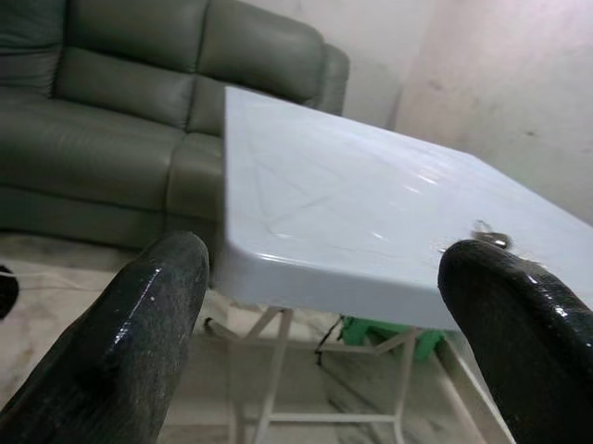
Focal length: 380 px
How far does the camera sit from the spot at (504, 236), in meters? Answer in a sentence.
The spot at (504, 236) is at a depth of 0.441 meters.
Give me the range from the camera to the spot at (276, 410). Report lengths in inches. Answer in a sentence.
The z-distance from the camera to the spot at (276, 410) is 38.8 inches.
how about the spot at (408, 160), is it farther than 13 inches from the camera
Yes.
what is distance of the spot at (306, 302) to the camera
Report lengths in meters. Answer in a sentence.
The distance from the camera to the spot at (306, 302) is 0.292 meters.
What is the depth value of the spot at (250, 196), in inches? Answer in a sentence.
The depth of the spot at (250, 196) is 14.0 inches.
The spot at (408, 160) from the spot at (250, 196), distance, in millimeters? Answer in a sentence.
The actual distance between the spot at (408, 160) and the spot at (250, 196) is close to 486 millimeters.
